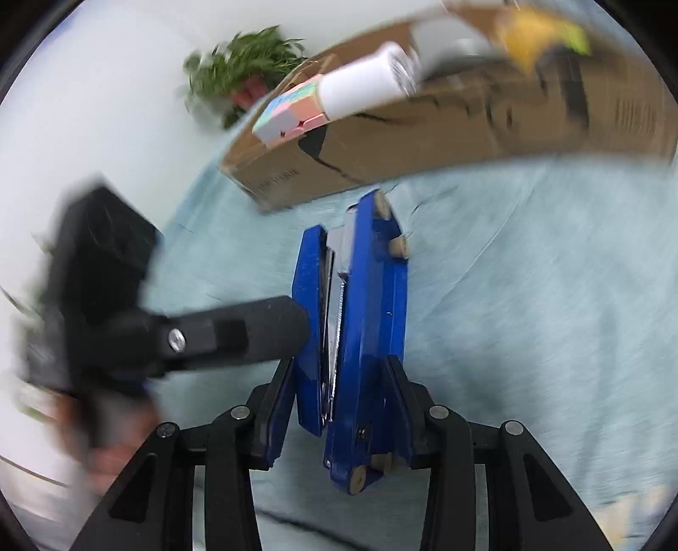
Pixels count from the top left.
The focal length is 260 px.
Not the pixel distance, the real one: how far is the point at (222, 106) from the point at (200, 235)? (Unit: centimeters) 69.4 centimeters
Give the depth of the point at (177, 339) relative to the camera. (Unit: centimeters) 7.1 centimeters
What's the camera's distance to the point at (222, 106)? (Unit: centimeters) 72.7 centimeters
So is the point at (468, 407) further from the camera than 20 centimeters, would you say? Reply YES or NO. NO
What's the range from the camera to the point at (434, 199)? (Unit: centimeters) 17.3 centimeters
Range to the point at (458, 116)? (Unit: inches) 4.7 inches
